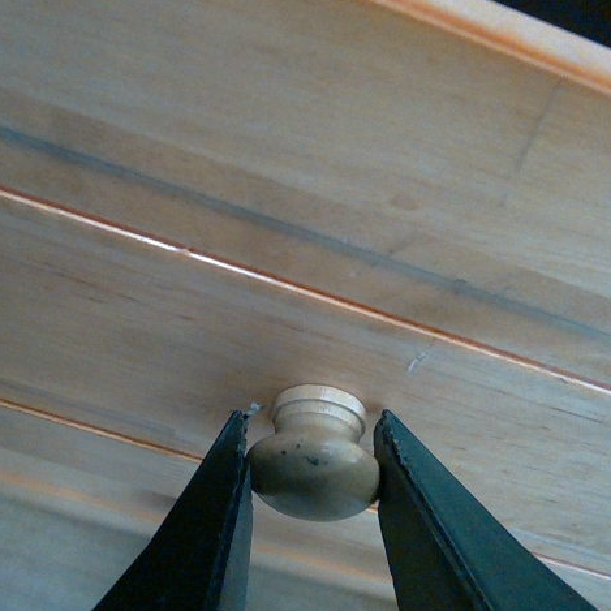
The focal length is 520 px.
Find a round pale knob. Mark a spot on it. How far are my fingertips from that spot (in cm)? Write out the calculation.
Where the fingertips would meet: pixel (298, 426), depth ≈ 10.0 cm
Round pale knob: pixel (313, 473), depth ≈ 8.4 cm
Ahead = object depth - fingertip depth = 8.4 - 10.0 = -1.6 cm
Right of the fingertips ≈ 0.1 cm
Down from the fingertips ≈ 0.4 cm
Straight-line distance = √(ahead² + right² + down²) = √((-1.6)² + 0.1² + 0.4²) = 1.7 cm
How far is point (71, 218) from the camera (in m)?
0.08
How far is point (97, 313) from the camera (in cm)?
9.1
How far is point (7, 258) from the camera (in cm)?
8.5
